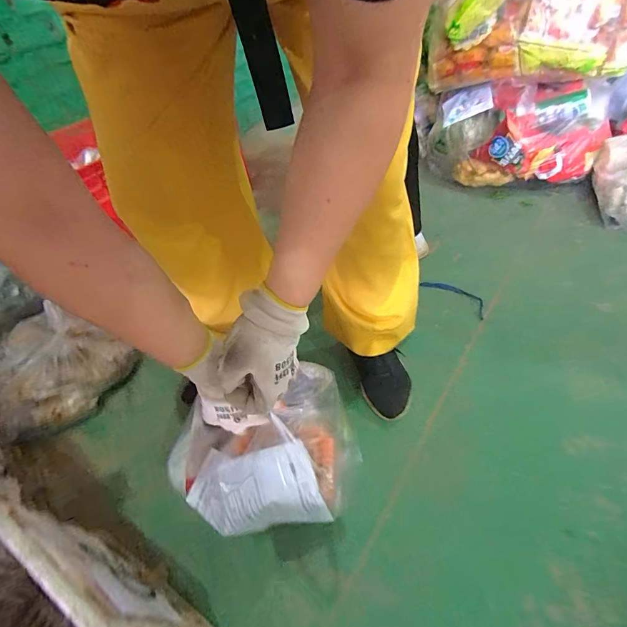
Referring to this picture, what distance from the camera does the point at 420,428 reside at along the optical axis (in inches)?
25.97

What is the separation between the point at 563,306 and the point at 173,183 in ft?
2.671

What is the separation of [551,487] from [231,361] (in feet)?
1.823

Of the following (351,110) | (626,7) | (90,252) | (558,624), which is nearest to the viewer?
(351,110)

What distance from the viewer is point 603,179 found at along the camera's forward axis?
34.73 inches

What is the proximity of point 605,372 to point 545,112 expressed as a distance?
2.361ft

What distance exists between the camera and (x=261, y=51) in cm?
35.3

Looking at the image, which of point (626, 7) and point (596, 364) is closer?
point (596, 364)

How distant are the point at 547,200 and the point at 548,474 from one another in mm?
844

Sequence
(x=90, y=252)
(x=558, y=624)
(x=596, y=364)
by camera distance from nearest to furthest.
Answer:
1. (x=90, y=252)
2. (x=558, y=624)
3. (x=596, y=364)

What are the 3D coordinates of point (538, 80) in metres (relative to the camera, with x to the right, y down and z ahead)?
(0.584, -0.601, 0.869)

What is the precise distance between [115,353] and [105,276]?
61.3 centimetres

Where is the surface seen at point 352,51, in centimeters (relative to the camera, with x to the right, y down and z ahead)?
(2.7, -17.0, 23.1)

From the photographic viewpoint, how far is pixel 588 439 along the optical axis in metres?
0.579

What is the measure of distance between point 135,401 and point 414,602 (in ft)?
2.106

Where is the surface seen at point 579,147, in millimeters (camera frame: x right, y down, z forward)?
(748, -464, 931)

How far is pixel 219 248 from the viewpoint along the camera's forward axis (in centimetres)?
54.9

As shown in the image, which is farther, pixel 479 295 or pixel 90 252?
pixel 479 295

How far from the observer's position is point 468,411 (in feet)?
2.159

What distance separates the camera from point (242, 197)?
562 mm

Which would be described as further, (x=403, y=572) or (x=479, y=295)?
(x=479, y=295)

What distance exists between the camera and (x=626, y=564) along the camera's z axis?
1.515 ft

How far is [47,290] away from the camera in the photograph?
0.975 ft
